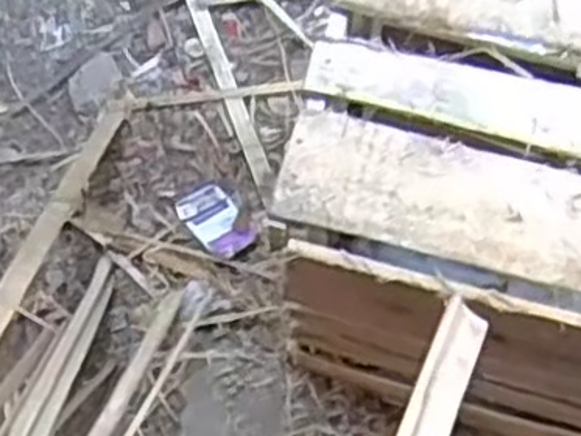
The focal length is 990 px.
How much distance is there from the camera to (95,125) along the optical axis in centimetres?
130.1

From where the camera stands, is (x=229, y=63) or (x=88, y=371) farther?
(x=229, y=63)

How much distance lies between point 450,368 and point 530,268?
0.209m

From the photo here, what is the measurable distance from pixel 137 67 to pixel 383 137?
59.5cm

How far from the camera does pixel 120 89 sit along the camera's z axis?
4.323 feet

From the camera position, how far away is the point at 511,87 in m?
0.855

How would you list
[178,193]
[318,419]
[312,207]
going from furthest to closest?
[178,193], [318,419], [312,207]

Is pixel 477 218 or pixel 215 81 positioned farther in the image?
pixel 215 81

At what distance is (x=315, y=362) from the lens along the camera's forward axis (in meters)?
1.150

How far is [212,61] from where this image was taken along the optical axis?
52.51 inches

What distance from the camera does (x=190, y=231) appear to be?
1.224 meters

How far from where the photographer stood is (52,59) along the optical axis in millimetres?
1338

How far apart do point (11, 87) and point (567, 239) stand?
2.690 ft

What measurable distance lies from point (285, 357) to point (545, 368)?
34.6 centimetres

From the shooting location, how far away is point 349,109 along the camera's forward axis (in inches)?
33.58

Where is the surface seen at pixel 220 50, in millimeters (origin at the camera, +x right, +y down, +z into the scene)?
(-95, -227, 1339)

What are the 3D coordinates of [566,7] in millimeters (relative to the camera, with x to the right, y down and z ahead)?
(239, -183, 880)

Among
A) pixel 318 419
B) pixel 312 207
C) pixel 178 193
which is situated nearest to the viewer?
pixel 312 207

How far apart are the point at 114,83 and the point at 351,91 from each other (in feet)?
1.839

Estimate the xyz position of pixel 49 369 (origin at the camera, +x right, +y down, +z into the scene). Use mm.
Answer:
(-241, 152, 974)

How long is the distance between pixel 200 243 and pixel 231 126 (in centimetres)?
17.4

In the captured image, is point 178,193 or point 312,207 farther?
point 178,193

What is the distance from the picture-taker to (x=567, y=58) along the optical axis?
86.6 cm
